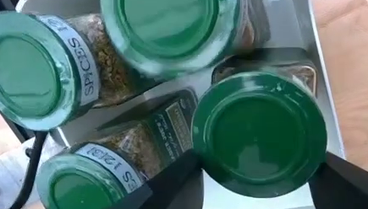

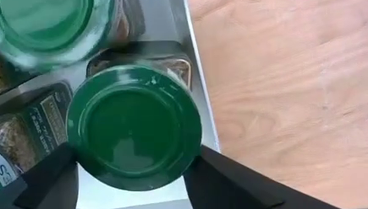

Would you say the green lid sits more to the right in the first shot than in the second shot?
yes

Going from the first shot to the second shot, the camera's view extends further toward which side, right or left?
right

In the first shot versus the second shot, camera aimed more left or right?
left

